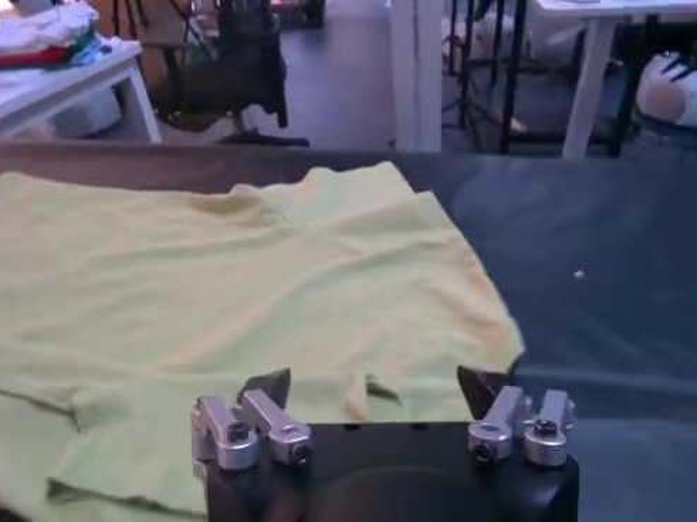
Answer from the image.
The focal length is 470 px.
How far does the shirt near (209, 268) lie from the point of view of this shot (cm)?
About 40.0 cm.

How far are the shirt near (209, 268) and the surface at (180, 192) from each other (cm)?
About 15.3 cm.

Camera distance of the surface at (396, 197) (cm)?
About 45.8 cm.

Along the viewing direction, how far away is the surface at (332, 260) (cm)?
About 39.2 cm.

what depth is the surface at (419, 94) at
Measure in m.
About 1.116 m.

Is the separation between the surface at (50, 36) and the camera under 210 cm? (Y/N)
Y.

